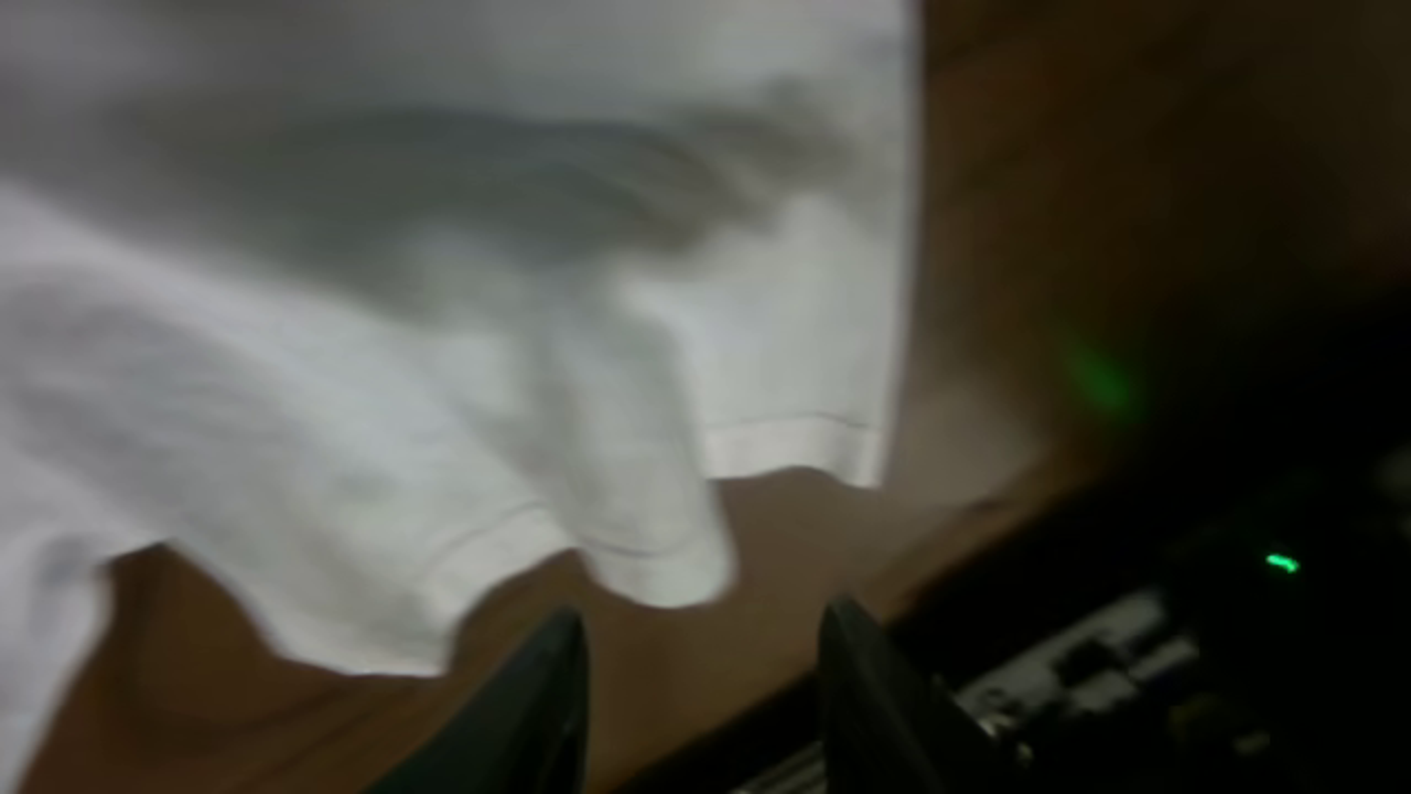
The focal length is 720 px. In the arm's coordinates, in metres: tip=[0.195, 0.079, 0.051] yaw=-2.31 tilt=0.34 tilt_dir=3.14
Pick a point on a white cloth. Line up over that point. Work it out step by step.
White cloth: pixel (453, 254)
Spot straight below the gripper: (644, 442)
Gap right in the image ≈ -0.027 m
Gap up in the image ≈ 0.032 m
Image right, in the arm's axes = (cos(yaw), sin(yaw)) = (cos(-2.31), sin(-2.31)) = (-0.674, -0.739)
Image up, in the arm's axes = (-sin(yaw), cos(yaw)) = (0.739, -0.674)
Move = gap right × image right + gap up × image up = -0.027 × (-0.674, -0.739) + 0.032 × (0.739, -0.674) = (0.042, -0.002) m
Goal = tip + move = (0.195, 0.079) + (0.042, -0.002) = (0.237, 0.077) m
Length of the move = √(0.042² + (-0.002)²) = 0.042 m
Already lined up (within 0.02 m)? 0.042 ≥ 0.02, so no
